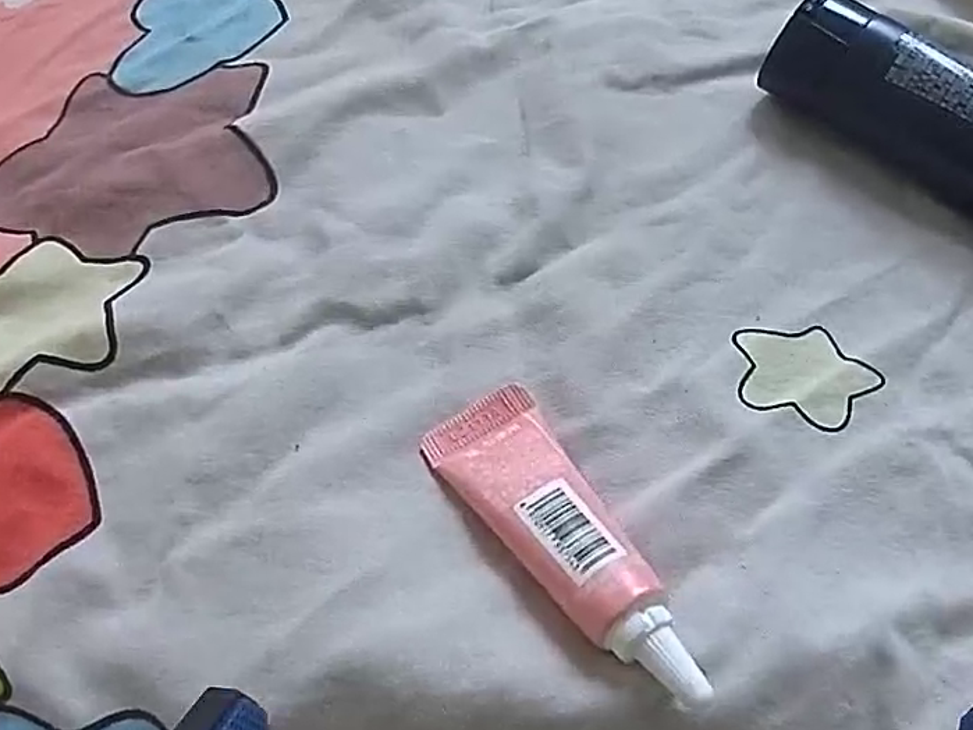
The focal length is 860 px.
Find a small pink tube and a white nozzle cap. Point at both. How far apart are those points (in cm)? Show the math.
Small pink tube: pixel (493, 450), depth ≈ 16.6 cm
White nozzle cap: pixel (647, 638), depth ≈ 14.2 cm
Difference across the image ≈ 4.3 cm
Depth difference = 16.6 − 14.2 = 2.4 cm
Distance = √(difference across the image² + depth difference²) = √(4.3² + 2.4²) = 4.9 cm
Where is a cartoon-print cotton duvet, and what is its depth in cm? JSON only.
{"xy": [323, 92], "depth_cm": 20.7}
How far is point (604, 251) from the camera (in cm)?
19.1
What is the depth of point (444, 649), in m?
0.15
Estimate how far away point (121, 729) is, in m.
0.14
